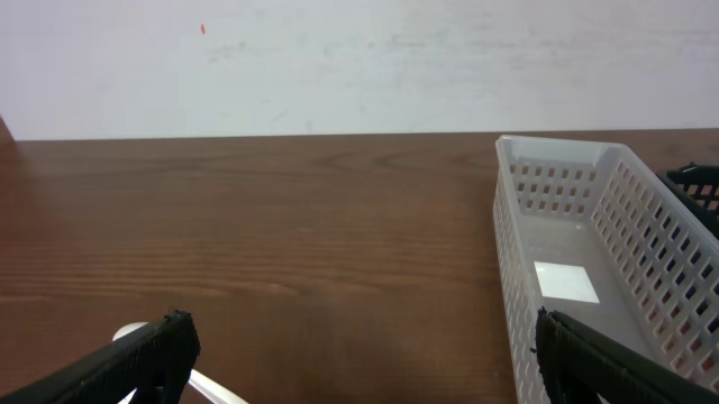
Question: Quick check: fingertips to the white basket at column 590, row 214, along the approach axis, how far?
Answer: 27.0 cm

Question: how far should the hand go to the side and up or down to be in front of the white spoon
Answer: left by 11.1 cm, down by 14.7 cm

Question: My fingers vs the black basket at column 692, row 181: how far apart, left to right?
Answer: right by 30.5 cm

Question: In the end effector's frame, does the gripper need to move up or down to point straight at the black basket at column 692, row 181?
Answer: down

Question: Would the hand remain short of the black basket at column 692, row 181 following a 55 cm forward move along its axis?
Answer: no

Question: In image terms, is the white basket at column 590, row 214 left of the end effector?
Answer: no

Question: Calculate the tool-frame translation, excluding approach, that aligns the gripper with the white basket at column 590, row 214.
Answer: right by 24.2 cm, down by 10.9 cm

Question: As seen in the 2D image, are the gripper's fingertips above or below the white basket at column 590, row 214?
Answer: below

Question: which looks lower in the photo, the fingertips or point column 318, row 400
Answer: point column 318, row 400

